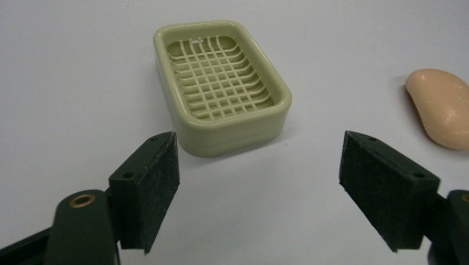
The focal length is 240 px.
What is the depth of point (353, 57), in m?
0.270
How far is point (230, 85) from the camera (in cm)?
19.9
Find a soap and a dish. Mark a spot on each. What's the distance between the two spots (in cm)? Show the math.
Soap: at (443, 113), depth ≈ 19.9 cm
Dish: at (221, 83), depth ≈ 20.0 cm
Gap in the image plane ≈ 18.7 cm
Depth gap = 20.0 - 19.9 = 0.1 cm
Total distance = √(gap in the image plane² + depth gap²) = √(18.7² + 0.1²) = 18.7 cm
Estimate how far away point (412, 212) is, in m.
0.067
